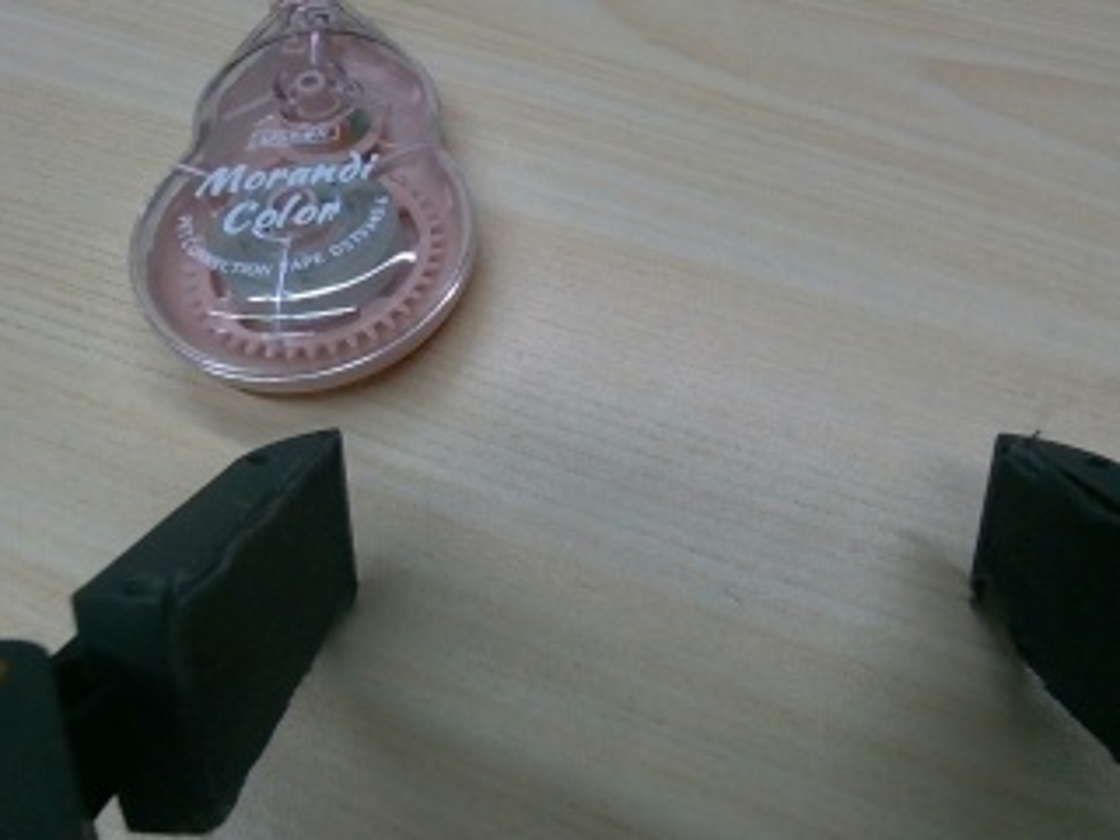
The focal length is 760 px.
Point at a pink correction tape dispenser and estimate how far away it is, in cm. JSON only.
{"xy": [309, 218], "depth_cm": 11.0}
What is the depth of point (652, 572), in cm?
10.3
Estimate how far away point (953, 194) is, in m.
0.136
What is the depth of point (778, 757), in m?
0.092
